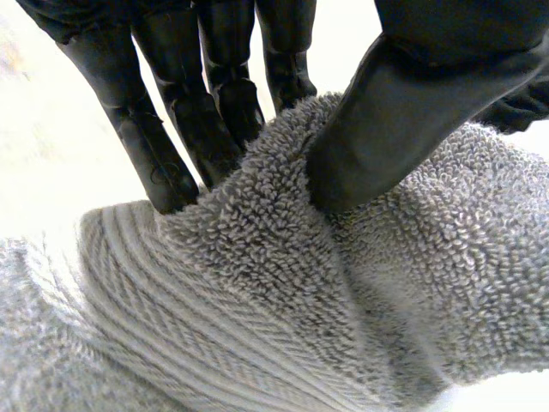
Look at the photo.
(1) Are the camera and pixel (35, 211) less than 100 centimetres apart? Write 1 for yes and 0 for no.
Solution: 1
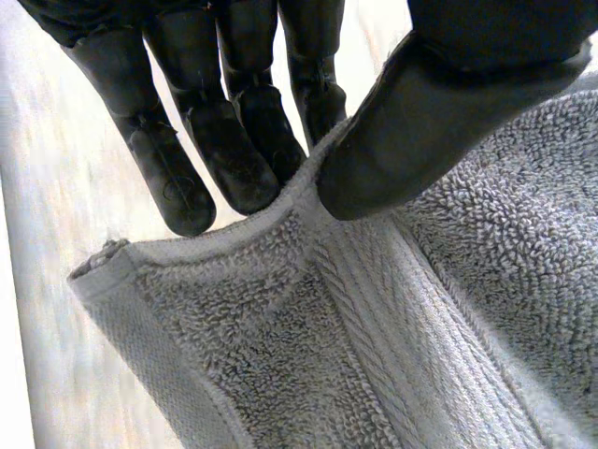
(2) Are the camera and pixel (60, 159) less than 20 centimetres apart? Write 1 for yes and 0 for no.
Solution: 0
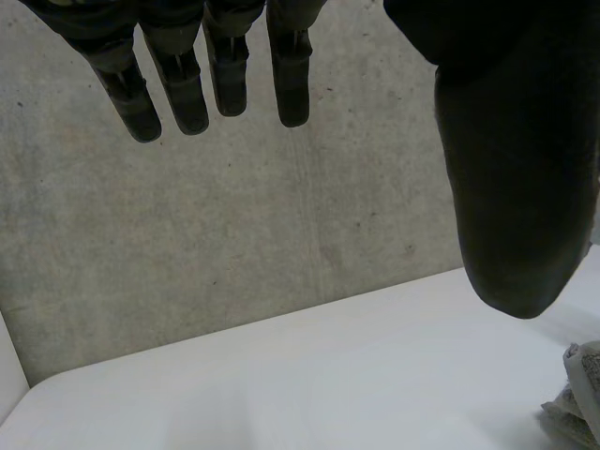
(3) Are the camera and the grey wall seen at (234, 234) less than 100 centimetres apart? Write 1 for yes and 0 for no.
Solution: 1
